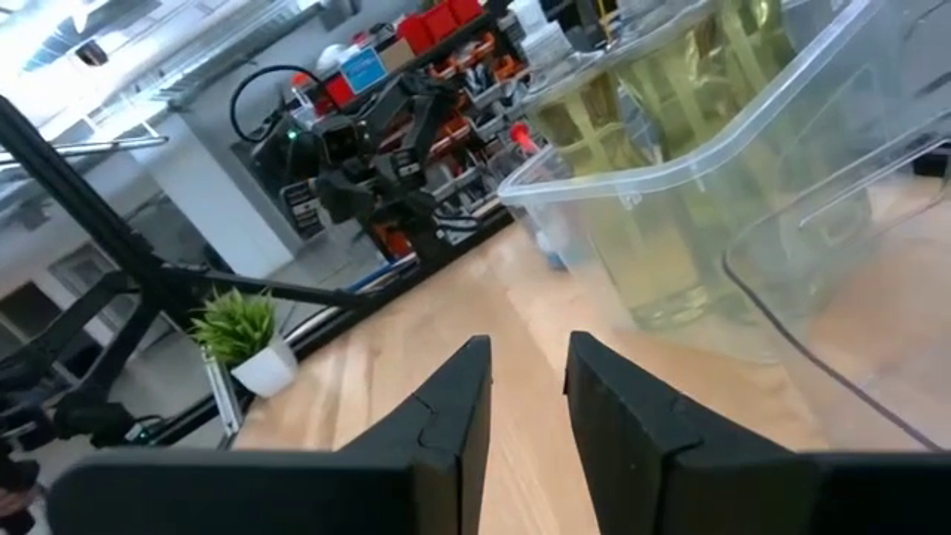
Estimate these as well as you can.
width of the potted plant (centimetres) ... 9.3
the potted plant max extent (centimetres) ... 16.1
